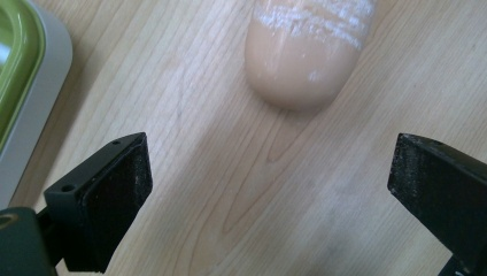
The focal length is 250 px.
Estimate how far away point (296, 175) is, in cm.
14.7
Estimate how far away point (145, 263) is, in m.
0.15
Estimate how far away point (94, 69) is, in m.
0.14
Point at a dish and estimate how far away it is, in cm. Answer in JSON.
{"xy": [22, 74], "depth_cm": 11.2}
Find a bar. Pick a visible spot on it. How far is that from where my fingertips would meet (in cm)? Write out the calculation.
Where the fingertips would meet: at (265, 142), depth: about 11.2 cm
Bar: at (310, 52), depth: about 11.3 cm
Forward = object depth - fingertip depth = 11.3 - 11.2 = 0.1 cm
Right of the fingertips: about 2.1 cm
Down from the fingertips: about -4.1 cm
Distance = sqrt(forward^2 + right^2 + down^2) = sqrt(0.1^2 + 2.1^2 + (-4.1)^2) = 4.6 cm
